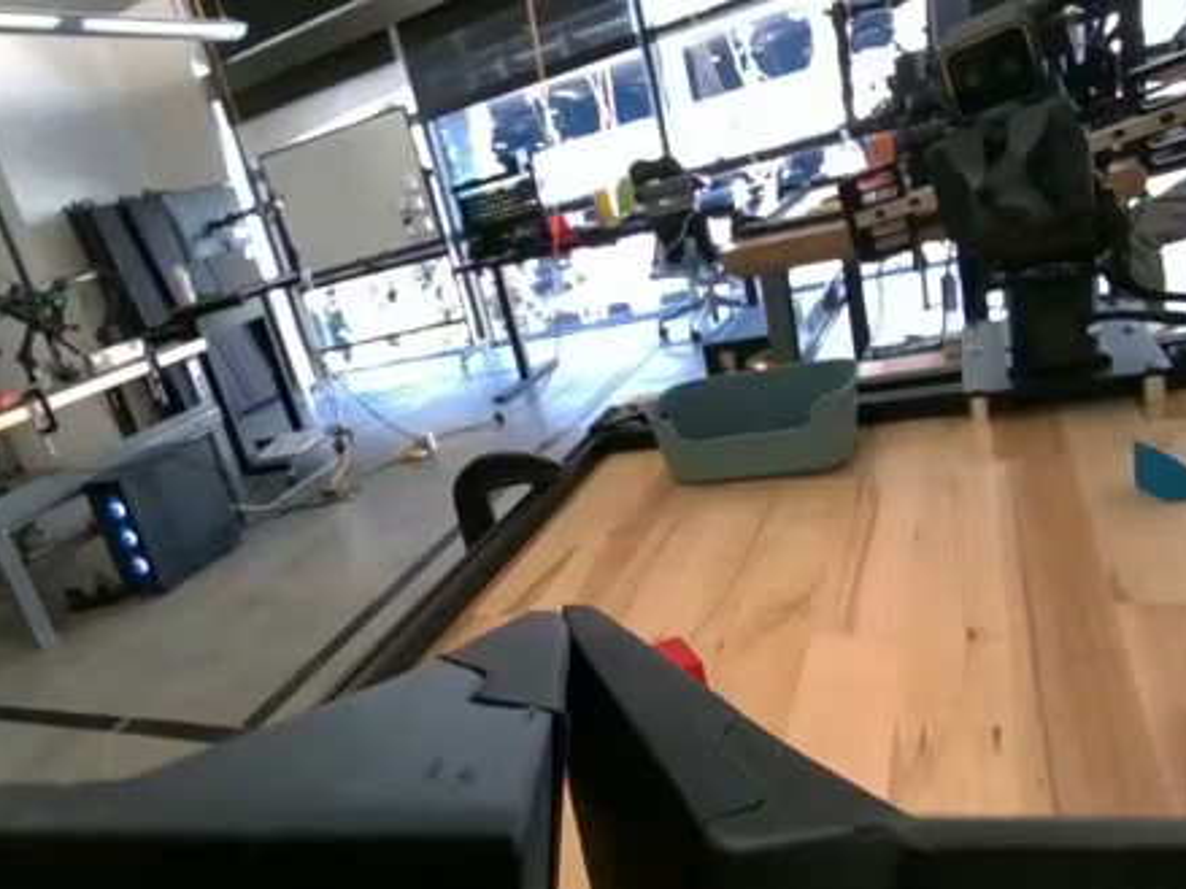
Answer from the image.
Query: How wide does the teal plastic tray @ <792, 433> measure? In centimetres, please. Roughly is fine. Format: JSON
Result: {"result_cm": 14}
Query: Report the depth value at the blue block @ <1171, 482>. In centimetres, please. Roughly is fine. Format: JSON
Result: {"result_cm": 48}
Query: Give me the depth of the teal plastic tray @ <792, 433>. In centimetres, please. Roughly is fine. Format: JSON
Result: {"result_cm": 63}
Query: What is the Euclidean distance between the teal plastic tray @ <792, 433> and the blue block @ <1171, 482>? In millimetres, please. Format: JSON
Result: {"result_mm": 221}
